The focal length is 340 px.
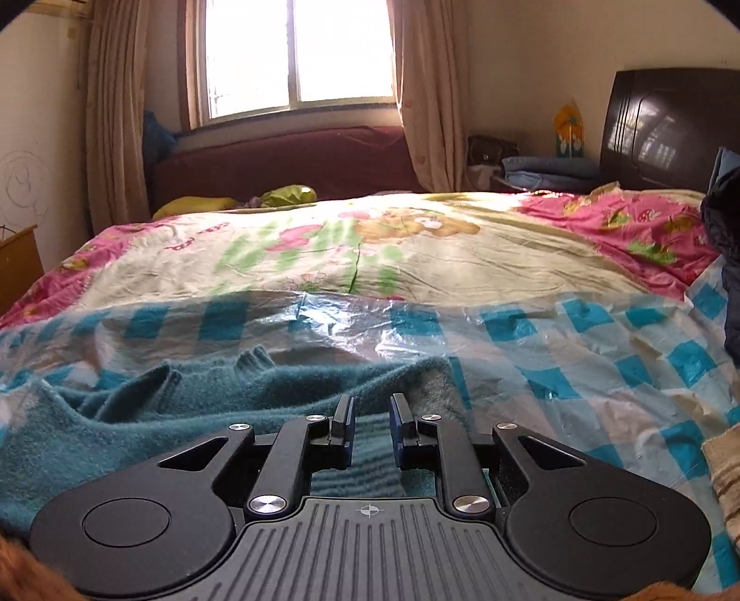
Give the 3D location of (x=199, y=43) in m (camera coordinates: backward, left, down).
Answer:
(-1.650, 1.135, -1.741)

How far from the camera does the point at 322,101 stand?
185.6 cm

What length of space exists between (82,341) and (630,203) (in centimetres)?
101.8

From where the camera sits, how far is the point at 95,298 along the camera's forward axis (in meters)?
0.485

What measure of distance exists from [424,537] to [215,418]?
22.8 cm

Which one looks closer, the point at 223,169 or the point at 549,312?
the point at 549,312

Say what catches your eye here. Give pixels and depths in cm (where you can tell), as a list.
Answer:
- dark garment (729, 239)
- striped beige cloth (727, 477)
- dark headboard (669, 127)
- sweater (137, 416): 24.5 cm

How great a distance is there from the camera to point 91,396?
9.94 inches

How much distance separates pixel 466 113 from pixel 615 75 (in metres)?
0.947

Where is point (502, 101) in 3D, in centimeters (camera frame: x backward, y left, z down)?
(-169.5, -76.9, -117.2)

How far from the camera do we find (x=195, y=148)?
1838mm

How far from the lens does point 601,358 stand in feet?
0.933

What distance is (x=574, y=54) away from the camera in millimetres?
1123

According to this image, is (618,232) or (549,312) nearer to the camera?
(549,312)

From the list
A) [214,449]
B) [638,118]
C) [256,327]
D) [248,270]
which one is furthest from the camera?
[638,118]

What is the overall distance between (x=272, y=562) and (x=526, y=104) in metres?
2.187

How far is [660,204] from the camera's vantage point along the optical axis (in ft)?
1.725

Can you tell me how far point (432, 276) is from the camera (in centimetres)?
48.7
